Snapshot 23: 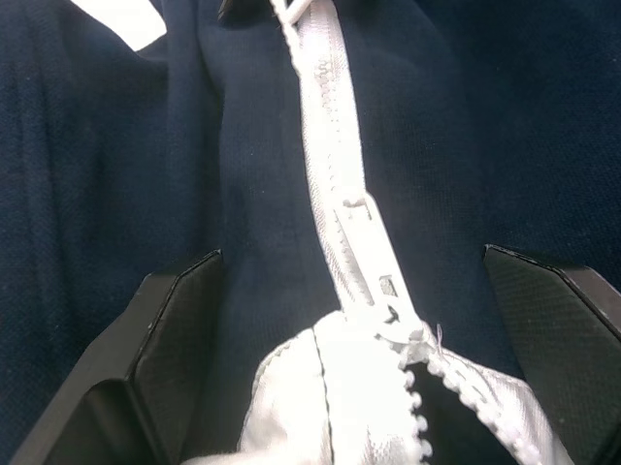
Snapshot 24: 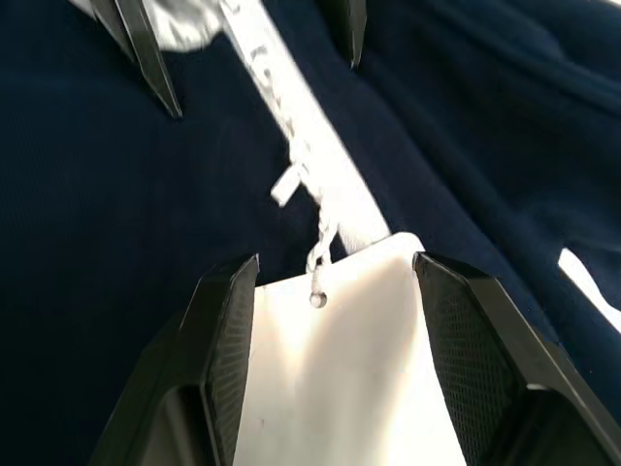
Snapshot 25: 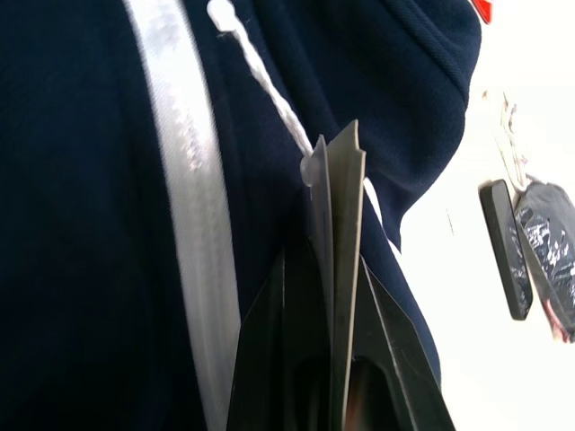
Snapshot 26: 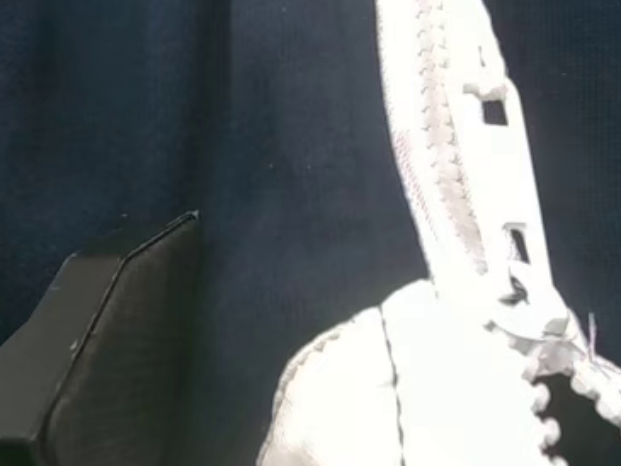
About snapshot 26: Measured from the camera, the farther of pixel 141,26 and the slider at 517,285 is pixel 141,26.
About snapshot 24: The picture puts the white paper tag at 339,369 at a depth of 3.9 inches.
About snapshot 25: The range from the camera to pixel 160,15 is 3.5 inches.
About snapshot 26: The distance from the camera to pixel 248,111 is 4.1 inches.
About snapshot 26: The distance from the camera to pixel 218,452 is 3.7 inches.
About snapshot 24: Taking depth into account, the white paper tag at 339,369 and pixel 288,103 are 3.5 inches apart.
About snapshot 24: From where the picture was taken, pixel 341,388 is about 3.8 inches away.
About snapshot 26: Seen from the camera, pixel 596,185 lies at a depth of 3.9 inches.
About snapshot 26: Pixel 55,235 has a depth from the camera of 3.8 inches.
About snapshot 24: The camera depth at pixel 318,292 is 4.1 inches.
